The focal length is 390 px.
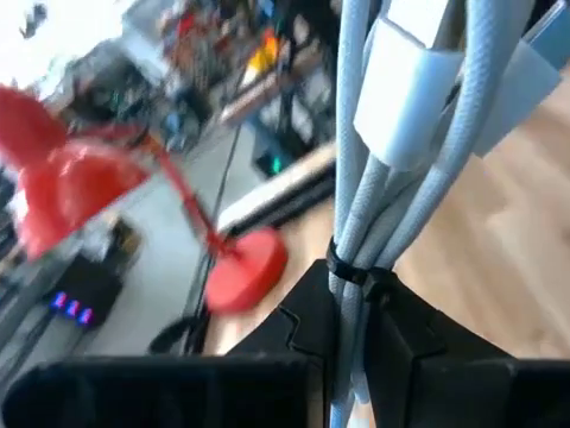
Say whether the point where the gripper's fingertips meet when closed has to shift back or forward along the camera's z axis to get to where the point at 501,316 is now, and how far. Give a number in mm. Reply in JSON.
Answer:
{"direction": "forward", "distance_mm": 200}

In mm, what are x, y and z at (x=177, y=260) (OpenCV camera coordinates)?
(-980, 433, 3623)

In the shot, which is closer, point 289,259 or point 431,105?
point 431,105

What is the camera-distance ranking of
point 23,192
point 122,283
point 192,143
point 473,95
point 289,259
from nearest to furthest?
point 473,95 < point 23,192 < point 289,259 < point 122,283 < point 192,143

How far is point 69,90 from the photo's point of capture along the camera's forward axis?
16.680ft

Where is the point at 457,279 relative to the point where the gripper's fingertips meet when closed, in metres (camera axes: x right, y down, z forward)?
(0.150, 0.044, 0.254)

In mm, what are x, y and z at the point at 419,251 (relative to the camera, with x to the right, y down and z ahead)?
(152, 42, 422)

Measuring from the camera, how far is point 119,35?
5071mm

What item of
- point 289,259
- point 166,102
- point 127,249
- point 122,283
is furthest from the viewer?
point 166,102

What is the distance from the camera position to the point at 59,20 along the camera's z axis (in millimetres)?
4793

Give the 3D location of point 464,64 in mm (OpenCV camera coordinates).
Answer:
(29, -24, 59)

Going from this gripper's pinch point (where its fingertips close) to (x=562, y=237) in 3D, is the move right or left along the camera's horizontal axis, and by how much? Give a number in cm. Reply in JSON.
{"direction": "right", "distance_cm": 22.7}

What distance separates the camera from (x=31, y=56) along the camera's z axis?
15.660 feet

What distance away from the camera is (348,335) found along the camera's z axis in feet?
0.287

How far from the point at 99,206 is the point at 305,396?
0.325 metres

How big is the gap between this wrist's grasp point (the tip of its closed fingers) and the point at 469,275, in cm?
29.9

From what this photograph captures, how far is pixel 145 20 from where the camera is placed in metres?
5.021

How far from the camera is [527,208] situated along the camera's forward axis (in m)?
0.365

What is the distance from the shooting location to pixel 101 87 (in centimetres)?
523.1

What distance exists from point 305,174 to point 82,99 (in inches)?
210.17

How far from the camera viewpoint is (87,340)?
3.640m

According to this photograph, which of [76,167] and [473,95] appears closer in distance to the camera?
[473,95]

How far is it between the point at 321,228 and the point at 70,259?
154.38 inches

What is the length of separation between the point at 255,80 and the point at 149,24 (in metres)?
3.983

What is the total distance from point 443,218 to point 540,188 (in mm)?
103

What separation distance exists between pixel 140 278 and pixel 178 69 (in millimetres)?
2979

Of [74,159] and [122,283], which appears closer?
[74,159]
